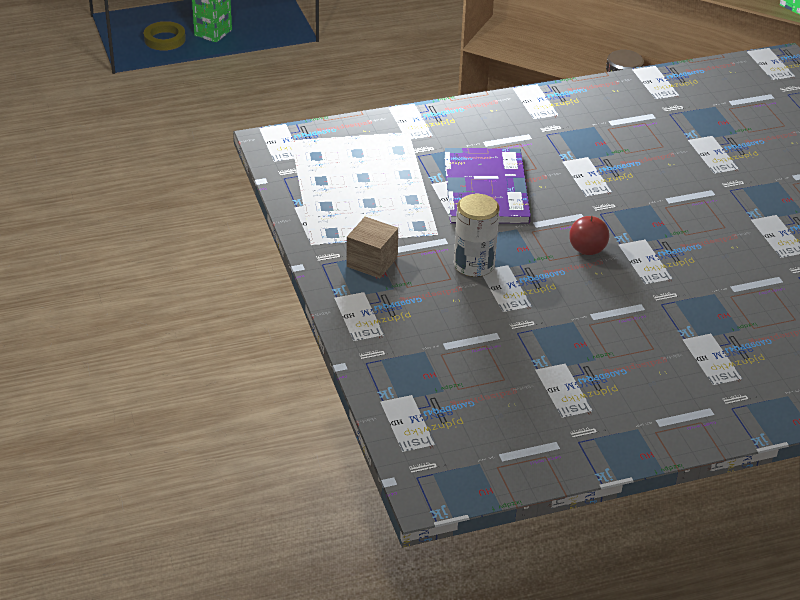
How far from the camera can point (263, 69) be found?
4.214m

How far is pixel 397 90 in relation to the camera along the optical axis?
4.153m

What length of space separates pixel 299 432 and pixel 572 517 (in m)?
0.575

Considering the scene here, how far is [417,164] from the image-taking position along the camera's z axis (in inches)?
108.13

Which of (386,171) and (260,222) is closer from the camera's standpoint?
(386,171)

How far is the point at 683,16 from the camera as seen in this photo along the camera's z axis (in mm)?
3654

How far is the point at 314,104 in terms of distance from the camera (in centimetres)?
409.4

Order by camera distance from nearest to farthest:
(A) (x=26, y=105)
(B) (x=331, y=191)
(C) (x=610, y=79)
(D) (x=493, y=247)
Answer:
(D) (x=493, y=247) < (B) (x=331, y=191) < (C) (x=610, y=79) < (A) (x=26, y=105)

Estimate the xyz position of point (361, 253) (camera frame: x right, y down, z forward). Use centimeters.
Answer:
(-6.1, -7.3, 249.7)

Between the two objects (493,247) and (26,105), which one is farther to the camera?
(26,105)

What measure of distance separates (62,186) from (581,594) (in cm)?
166.5

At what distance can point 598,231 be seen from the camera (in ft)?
8.301

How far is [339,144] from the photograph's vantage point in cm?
278.6

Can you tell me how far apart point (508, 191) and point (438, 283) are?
10.14 inches

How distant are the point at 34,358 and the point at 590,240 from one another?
1363 millimetres

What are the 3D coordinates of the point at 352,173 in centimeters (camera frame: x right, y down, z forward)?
(-8.2, -21.7, 272.2)

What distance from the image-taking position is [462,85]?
3.844 metres
